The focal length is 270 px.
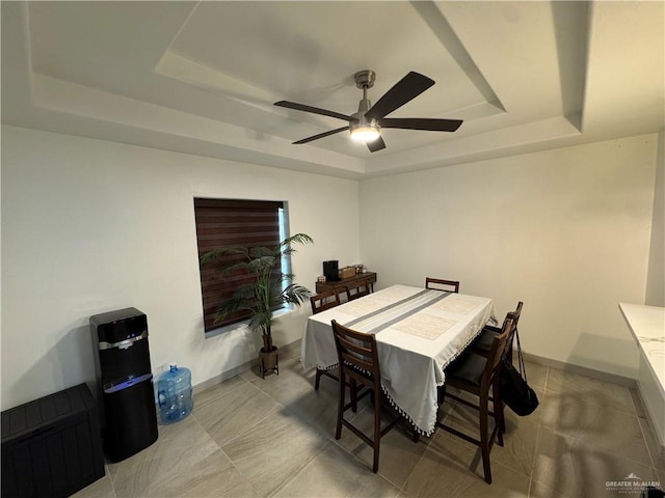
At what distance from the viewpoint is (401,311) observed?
2.38m

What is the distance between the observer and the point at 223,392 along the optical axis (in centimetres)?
265

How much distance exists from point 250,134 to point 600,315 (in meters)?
3.81

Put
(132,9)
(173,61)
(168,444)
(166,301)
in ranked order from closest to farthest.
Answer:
(132,9) < (173,61) < (168,444) < (166,301)

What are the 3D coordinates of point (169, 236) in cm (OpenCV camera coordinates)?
(-148, -12, 245)

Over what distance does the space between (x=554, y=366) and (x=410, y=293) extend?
1718 mm

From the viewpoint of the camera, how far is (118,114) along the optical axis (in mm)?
1792

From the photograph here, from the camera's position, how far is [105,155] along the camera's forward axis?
208cm

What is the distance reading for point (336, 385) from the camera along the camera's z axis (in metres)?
2.73

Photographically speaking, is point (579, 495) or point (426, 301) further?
point (426, 301)

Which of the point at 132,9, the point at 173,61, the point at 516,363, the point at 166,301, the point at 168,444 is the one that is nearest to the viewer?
the point at 132,9

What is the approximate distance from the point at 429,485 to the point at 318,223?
9.55 feet

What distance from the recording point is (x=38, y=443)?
1.55 m

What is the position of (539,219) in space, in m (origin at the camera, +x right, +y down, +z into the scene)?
(2.22, -0.32, 2.89)

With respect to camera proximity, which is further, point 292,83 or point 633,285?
point 633,285

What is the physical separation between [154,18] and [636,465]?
365 centimetres

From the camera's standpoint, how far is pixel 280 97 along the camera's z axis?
1.98 metres

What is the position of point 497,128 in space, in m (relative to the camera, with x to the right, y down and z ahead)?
(1.62, -1.19, 2.65)

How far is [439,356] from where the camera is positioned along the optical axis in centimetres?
163

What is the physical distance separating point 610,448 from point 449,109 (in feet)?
9.14

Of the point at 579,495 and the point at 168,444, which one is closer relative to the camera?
the point at 579,495

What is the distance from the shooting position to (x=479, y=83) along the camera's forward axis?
192cm

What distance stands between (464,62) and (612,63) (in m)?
0.70
